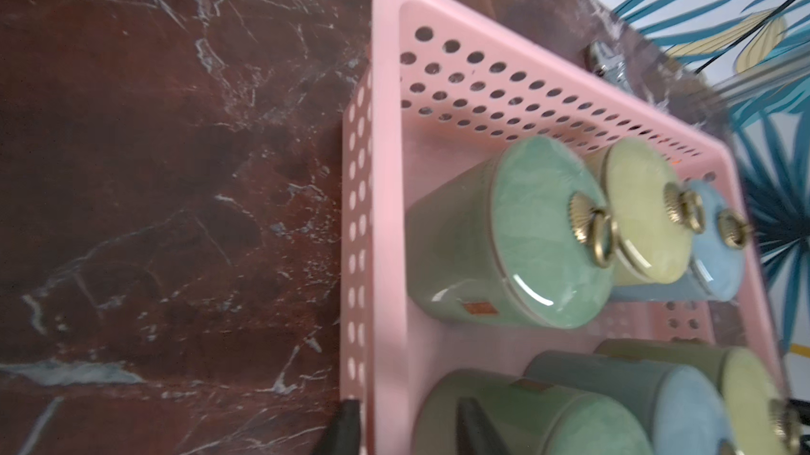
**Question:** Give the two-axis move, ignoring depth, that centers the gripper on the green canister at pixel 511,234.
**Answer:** Right 3.9cm, then up 3.2cm.

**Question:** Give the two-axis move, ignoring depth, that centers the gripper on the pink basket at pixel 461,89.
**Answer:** Right 3.0cm, then up 7.3cm.

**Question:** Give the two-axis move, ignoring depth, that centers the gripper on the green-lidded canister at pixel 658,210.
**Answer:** Right 13.1cm, then up 2.1cm.

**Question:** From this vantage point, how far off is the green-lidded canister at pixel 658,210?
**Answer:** 16.7cm.

